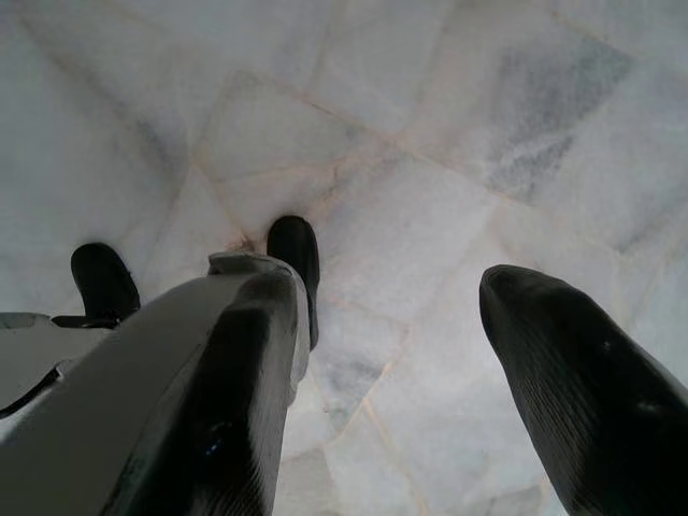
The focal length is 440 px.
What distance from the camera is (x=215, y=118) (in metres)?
0.614

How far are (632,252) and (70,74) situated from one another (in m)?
0.852

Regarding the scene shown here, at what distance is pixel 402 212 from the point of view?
2.073 feet

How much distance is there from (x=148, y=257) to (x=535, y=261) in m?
0.569

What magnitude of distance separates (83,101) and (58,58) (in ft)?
0.214

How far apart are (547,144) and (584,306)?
635mm

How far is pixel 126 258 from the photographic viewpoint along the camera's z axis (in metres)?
0.633

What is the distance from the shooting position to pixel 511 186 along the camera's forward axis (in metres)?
0.633

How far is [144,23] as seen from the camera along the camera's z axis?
1.967 ft

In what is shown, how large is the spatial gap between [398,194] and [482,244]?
145 mm

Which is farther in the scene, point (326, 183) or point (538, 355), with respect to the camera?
point (326, 183)

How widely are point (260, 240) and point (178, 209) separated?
12.5 cm

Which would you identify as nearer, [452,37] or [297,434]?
[452,37]

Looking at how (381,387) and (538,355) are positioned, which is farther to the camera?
(381,387)

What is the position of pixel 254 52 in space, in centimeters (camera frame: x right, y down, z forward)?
(-12.7, -28.1, 60.5)

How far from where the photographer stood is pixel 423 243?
63.8 centimetres

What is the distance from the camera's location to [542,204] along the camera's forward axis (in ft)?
2.090

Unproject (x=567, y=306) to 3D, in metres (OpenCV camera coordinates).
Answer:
(0.036, 0.009, 0.071)

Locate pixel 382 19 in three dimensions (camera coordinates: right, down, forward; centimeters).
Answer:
(5.1, -32.5, 60.4)

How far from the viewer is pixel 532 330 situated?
74mm

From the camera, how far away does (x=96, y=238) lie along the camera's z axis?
62.9cm
